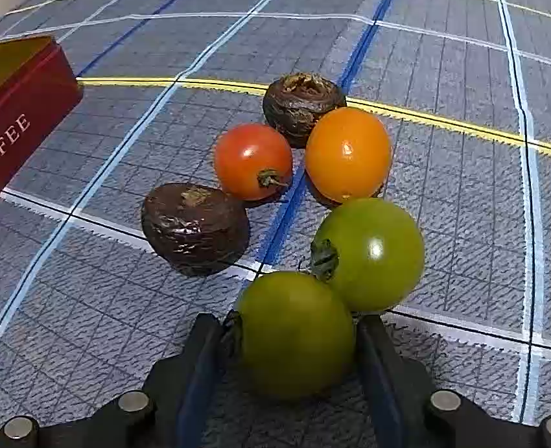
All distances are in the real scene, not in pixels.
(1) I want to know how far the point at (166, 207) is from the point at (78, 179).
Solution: 92 millimeters
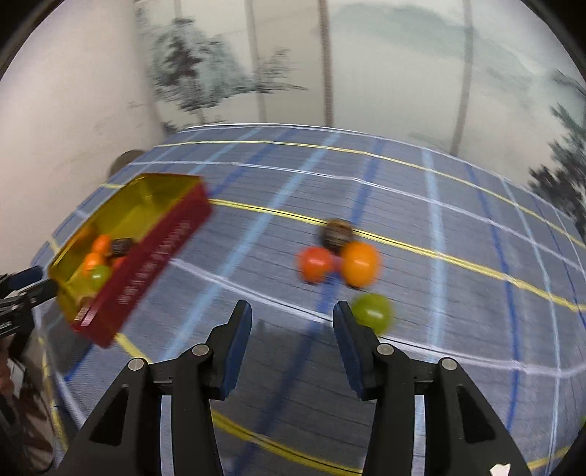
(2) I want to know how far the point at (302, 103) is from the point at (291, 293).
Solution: 905 millimeters
